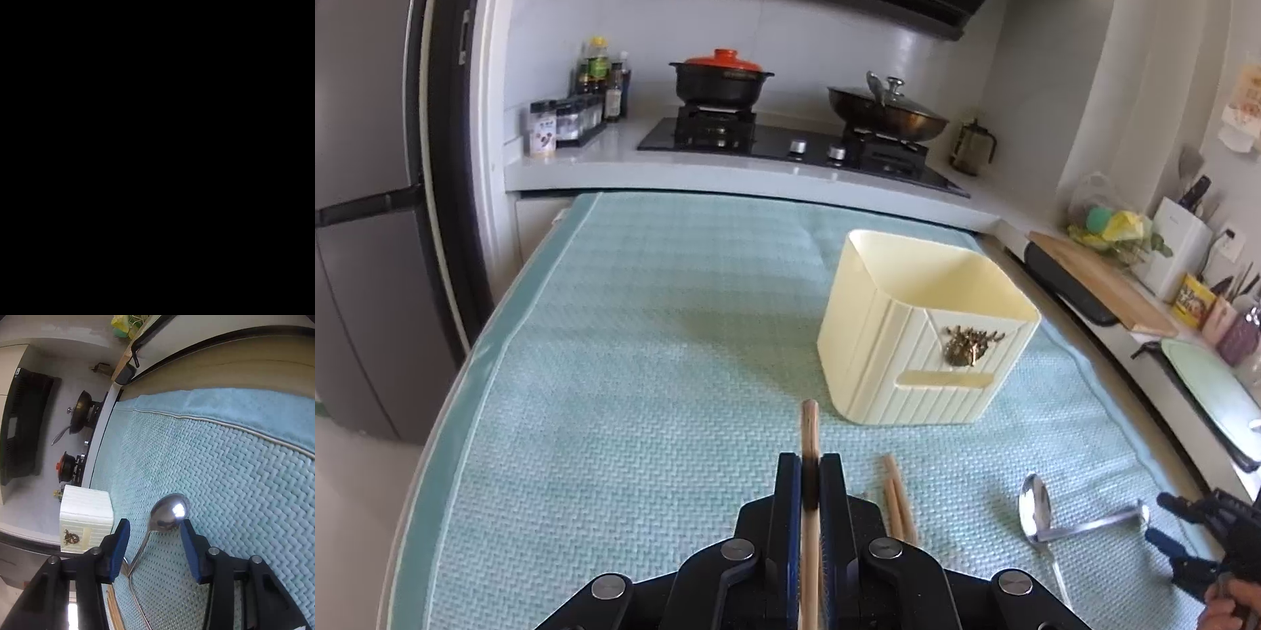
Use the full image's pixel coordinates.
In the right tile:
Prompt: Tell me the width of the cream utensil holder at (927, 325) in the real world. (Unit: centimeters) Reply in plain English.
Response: Probably around 17.7 cm.

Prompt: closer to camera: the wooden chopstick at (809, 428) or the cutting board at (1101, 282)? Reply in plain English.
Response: The nearer one is the wooden chopstick.

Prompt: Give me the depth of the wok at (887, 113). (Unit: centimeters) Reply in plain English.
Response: It's roughly 81.4 cm from the lens.

